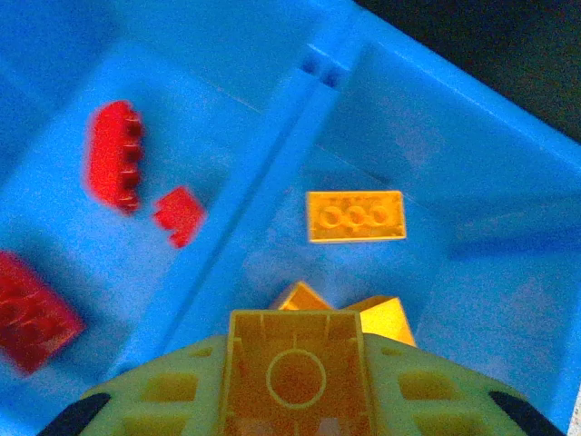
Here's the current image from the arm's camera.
the spot at (x=567, y=409) depth from viewpoint (m) = 0.137
direct distance the orange brick located at (x=294, y=377)–the spot at (x=542, y=144) (m) = 0.150
depth margin the spot at (x=91, y=376) over the orange brick located at (x=294, y=377) (m) = 0.120
camera-to-spot at (x=218, y=64) distance (m) = 0.217
depth to the spot at (x=439, y=208) (m) = 0.243
farthest of the spot at (x=145, y=38) and the spot at (x=542, y=144) = spot at (x=145, y=38)
